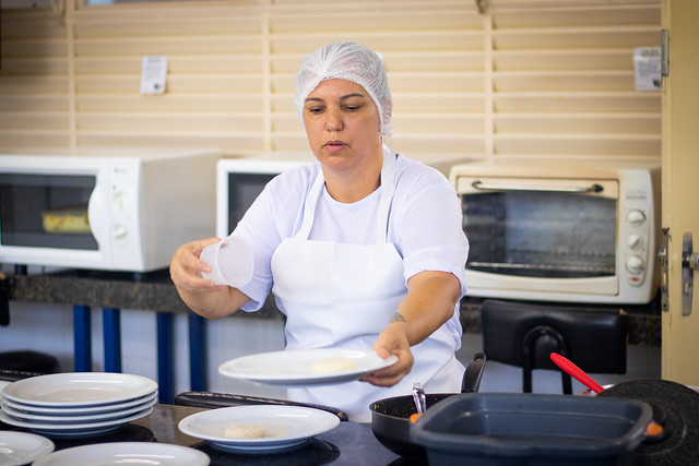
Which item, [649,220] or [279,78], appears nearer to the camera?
[649,220]

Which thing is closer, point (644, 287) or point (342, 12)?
point (644, 287)

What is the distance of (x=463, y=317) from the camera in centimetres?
293

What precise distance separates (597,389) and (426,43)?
2.29 m

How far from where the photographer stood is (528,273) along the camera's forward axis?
2.98 metres

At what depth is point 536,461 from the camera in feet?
3.46

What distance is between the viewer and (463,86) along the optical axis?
11.4 ft

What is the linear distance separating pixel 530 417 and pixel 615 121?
2.32 m

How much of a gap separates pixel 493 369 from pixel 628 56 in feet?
4.10

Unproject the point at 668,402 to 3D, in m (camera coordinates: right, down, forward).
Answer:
(0.45, 0.24, 1.29)

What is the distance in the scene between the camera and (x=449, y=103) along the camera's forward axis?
11.5ft

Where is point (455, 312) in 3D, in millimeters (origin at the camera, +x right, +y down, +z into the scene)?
(241, 180, 2070)

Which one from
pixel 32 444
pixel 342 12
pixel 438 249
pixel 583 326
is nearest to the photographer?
pixel 32 444

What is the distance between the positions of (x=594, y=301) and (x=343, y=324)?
1174 mm

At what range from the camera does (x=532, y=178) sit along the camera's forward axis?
294 cm

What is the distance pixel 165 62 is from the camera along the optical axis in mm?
3896

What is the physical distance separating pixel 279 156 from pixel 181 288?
167cm

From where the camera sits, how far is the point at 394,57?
11.6ft

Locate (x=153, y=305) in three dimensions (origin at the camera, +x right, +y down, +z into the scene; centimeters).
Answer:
(-71, 26, 330)

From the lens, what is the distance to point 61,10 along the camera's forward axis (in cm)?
402

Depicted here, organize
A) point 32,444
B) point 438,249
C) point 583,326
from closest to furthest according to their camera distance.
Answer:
point 32,444 < point 438,249 < point 583,326

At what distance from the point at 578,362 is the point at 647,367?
24.6 inches

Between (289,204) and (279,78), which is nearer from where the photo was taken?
(289,204)
